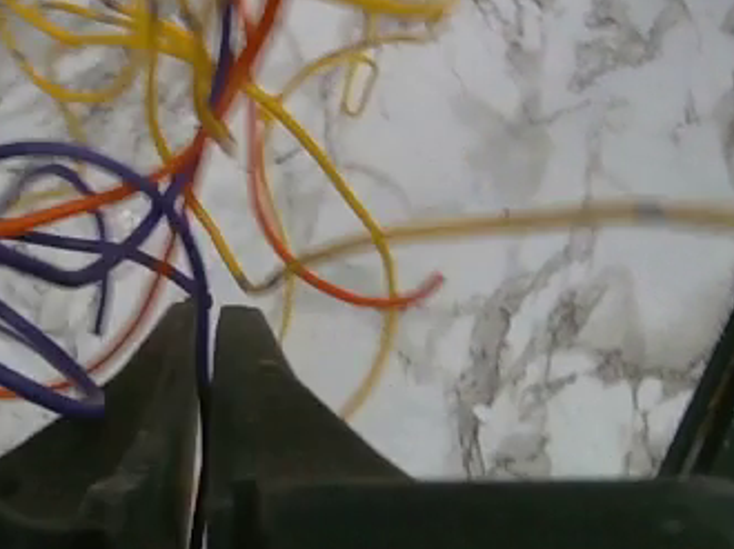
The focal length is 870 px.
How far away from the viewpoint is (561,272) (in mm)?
370

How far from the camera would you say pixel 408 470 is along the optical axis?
0.313m

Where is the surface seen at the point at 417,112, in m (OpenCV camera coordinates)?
(0.020, -0.067, 0.363)

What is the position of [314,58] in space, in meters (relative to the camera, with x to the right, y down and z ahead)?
(-0.021, -0.087, 0.347)

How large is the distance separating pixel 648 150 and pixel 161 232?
9.29 inches

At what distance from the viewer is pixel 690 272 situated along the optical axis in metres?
0.403

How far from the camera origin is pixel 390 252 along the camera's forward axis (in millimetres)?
336

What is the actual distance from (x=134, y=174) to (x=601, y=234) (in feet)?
0.665

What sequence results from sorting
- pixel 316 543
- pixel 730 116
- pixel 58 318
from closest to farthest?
pixel 316 543, pixel 58 318, pixel 730 116

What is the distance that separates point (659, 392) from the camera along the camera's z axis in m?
0.373

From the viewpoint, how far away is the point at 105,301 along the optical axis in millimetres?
280

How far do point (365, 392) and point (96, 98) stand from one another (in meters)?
0.142

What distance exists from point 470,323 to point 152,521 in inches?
10.76

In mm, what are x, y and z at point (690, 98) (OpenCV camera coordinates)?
(155, -86, 440)

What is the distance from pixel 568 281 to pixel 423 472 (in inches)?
4.21

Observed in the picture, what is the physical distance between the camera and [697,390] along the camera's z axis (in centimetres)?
38.3

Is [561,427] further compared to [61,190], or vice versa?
[561,427]

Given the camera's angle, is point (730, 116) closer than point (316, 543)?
No

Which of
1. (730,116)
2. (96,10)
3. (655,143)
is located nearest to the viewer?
(96,10)

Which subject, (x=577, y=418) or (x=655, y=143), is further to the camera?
(x=655, y=143)

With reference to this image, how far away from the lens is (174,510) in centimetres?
9.4

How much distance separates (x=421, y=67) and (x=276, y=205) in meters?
0.098

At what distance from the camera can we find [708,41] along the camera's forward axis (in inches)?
18.13
